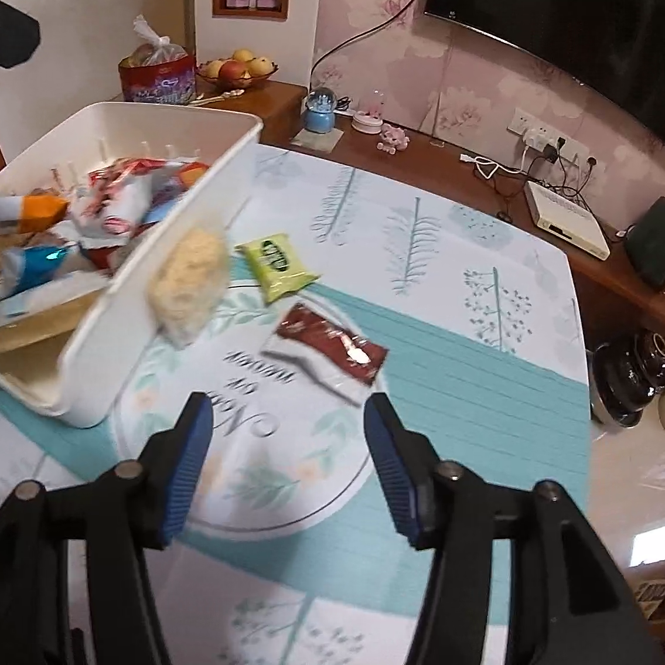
Query: Would you need to subtract from the white bin at (x=92, y=330)'s x-coordinate to reach the centre's x?
Result: no
Query: Would a gripper starting at the left edge of the image have less or more risk of hitting the white bin at (x=92, y=330) than one at the right edge?
Result: more
